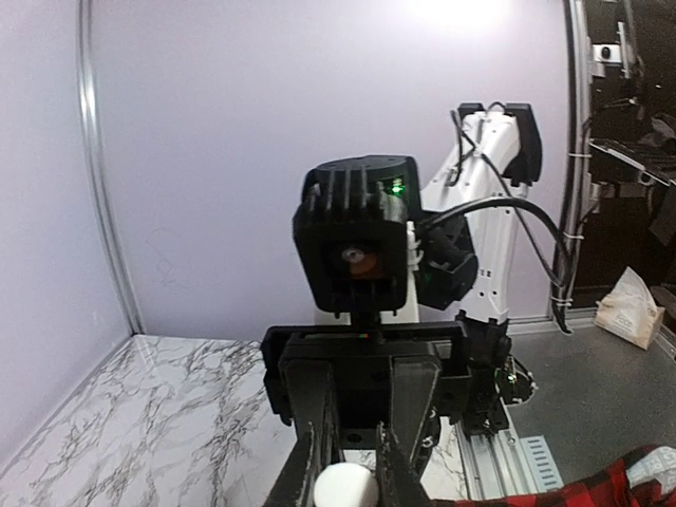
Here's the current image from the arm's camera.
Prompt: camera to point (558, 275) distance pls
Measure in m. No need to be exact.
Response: About 0.67 m from the camera.

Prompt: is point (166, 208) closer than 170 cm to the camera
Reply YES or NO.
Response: YES

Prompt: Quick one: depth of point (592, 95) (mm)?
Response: Maybe 513 mm.

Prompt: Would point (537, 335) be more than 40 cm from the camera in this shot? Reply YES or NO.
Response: YES

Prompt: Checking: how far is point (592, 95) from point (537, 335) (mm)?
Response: I get 492 mm.

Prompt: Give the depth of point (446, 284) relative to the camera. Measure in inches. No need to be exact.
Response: Close to 10 in.

